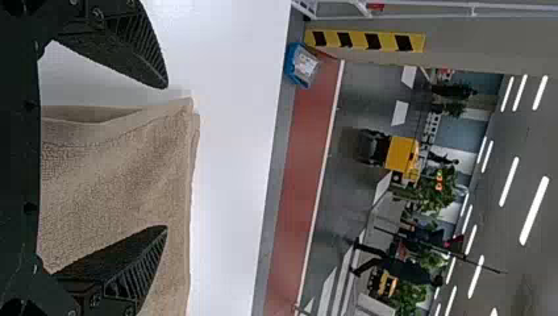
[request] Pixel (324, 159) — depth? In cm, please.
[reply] roughly 305.8 centimetres
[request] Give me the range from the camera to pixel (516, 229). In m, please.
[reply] roughly 5.490 metres
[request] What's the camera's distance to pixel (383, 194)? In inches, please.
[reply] roughly 299.7 inches
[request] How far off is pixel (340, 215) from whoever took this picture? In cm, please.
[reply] roughly 424.4 centimetres
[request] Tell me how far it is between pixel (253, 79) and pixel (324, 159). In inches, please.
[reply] roughly 107.2 inches
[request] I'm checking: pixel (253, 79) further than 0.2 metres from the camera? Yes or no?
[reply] yes
